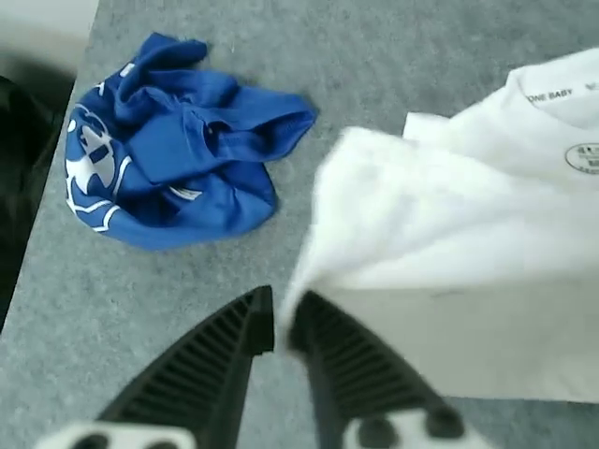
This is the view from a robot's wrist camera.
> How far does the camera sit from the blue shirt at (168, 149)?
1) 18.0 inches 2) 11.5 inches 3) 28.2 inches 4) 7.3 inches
2) 11.5 inches
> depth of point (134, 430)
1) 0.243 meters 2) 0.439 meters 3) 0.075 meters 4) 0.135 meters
3) 0.075 meters
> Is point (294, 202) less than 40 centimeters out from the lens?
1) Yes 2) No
1) Yes
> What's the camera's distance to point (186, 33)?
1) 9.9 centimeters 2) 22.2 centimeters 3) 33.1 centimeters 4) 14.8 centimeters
3) 33.1 centimeters
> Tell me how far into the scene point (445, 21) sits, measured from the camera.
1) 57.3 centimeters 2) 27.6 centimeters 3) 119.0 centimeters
2) 27.6 centimeters
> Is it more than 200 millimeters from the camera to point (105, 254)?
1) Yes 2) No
1) Yes
